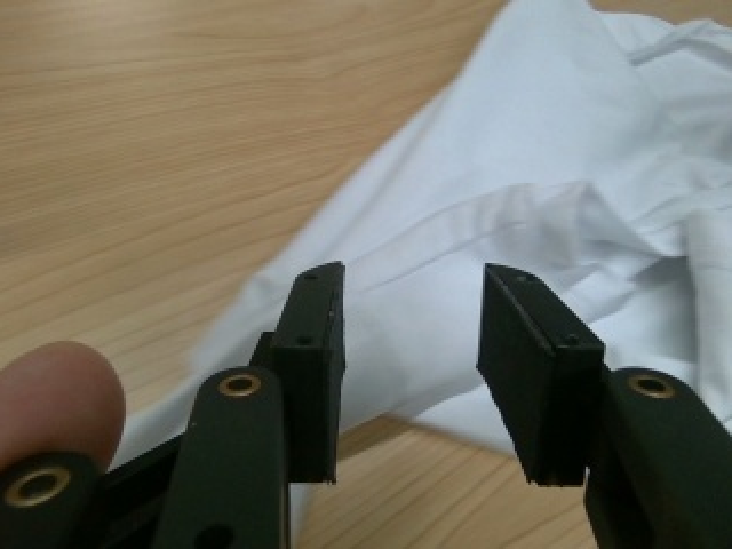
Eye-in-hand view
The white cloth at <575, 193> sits 16.8 cm from the camera.
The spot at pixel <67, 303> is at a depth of 14.6 cm.
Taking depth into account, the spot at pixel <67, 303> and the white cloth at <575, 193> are 16.4 cm apart.
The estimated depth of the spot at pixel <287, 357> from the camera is 7.4 cm.
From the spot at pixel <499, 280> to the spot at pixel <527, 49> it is 18.9 cm.
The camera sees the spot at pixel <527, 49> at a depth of 23.9 cm.
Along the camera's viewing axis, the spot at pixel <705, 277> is 16.8 cm out.
